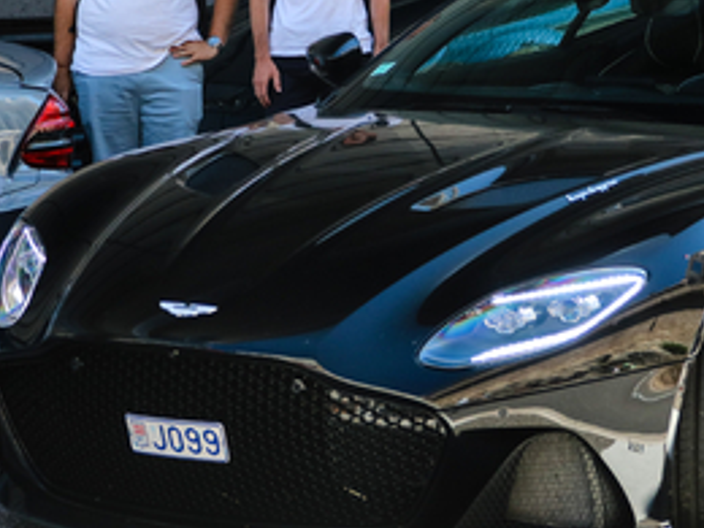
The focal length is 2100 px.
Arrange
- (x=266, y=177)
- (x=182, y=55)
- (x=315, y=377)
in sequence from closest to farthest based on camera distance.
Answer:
1. (x=315, y=377)
2. (x=266, y=177)
3. (x=182, y=55)

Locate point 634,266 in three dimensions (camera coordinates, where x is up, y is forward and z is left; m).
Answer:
(-0.01, 4.28, -0.58)

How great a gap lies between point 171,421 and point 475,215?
773 mm

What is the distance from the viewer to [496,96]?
547 centimetres

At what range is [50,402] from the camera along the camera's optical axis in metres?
4.56

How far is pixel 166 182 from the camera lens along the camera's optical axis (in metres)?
5.03

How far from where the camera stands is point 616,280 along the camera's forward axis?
4258 millimetres

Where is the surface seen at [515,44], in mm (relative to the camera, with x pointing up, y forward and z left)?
(591, 5627, -440)

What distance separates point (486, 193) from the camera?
4.60m

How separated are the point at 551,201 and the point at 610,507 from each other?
2.26ft

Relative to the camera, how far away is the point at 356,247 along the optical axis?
4.44 metres

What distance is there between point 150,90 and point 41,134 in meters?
0.62

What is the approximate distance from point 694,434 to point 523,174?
29.7 inches

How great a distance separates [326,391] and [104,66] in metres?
3.23

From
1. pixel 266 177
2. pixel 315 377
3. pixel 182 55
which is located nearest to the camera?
pixel 315 377

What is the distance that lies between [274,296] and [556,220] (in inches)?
24.1

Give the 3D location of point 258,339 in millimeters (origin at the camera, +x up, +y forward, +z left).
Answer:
(-152, 4250, 187)

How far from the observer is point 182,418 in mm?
4333

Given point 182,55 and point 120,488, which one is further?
point 182,55

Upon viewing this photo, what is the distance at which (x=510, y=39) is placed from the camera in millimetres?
5659

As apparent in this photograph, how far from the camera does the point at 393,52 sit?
588 cm

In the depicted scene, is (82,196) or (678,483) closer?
(678,483)
